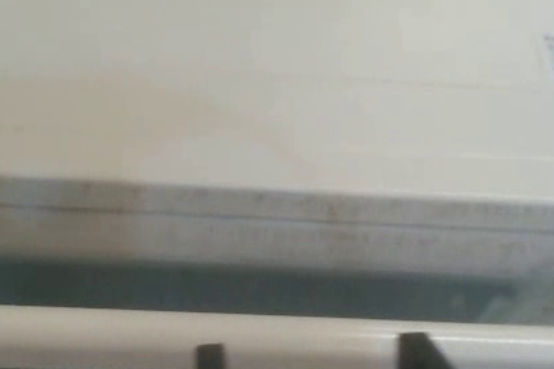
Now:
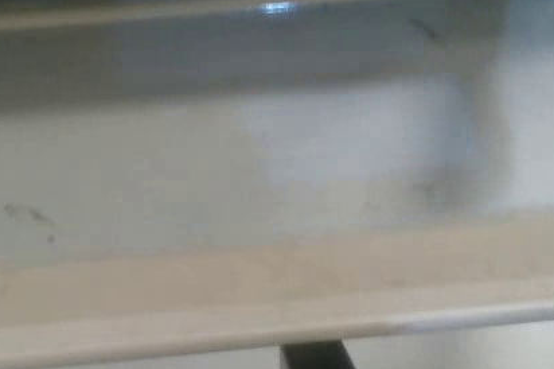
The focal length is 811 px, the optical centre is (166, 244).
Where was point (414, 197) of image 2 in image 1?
out of view
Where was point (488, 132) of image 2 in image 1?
out of view
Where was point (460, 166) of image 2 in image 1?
out of view
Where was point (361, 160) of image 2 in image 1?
out of view
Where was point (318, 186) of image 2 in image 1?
out of view
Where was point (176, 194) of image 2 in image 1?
out of view
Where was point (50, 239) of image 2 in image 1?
out of view
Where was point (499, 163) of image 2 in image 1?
out of view
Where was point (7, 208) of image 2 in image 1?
out of view
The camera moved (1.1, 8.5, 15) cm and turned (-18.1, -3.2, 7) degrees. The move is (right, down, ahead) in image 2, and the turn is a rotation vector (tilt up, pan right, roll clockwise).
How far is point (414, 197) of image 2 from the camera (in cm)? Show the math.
In image 1: out of view, so can't triangulate
Depth ≈ 38.6 cm
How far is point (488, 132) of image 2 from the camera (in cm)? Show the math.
In image 1: out of view, so can't triangulate
Depth ≈ 39.5 cm
